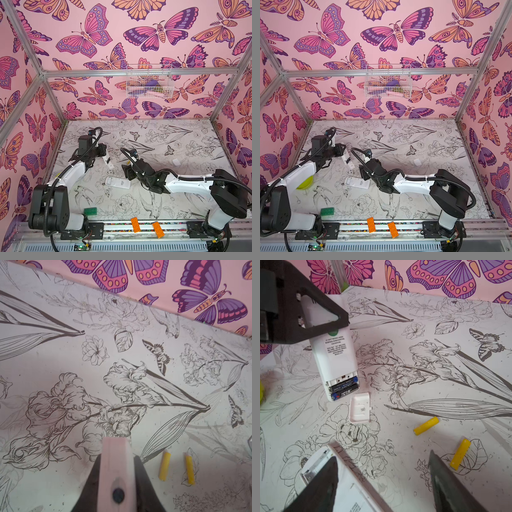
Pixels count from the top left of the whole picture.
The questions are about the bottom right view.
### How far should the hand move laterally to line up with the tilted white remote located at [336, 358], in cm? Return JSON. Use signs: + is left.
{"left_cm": 6.0}

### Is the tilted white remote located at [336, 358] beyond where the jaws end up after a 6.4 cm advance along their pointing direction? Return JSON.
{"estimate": true}

